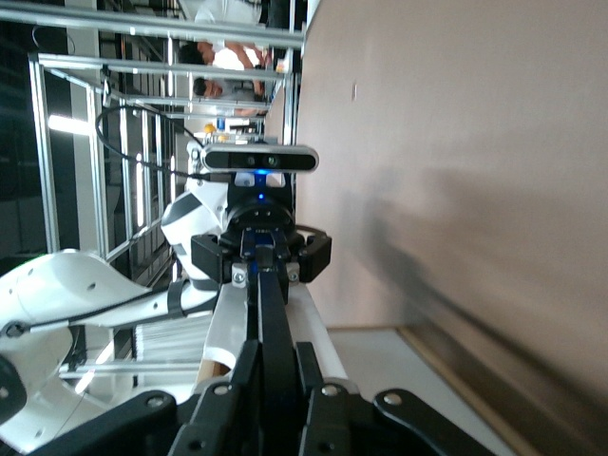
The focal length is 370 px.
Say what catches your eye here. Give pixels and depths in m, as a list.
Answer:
- handle (270, 314): 0.173 m

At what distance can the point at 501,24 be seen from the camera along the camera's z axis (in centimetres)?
25.3

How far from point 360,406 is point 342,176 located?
577mm

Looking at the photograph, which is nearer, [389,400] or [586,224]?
[389,400]

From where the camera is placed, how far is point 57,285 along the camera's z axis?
44.8 cm

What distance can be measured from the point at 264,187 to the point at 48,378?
17.19 inches

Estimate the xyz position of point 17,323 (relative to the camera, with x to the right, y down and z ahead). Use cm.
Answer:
(-35.4, 11.5, 44.7)

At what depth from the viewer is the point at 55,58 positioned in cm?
164.5

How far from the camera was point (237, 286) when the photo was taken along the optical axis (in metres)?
0.262

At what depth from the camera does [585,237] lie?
0.612 feet

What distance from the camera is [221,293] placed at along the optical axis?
258mm

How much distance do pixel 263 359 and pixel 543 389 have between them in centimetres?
17.3

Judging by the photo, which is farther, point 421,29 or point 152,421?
point 421,29

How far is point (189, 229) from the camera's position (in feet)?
1.381

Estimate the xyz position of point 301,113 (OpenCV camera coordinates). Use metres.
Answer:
(-0.016, -0.380, 1.204)

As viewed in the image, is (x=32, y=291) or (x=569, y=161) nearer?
(x=569, y=161)

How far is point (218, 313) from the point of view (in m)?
0.233

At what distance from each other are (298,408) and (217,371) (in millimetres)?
157
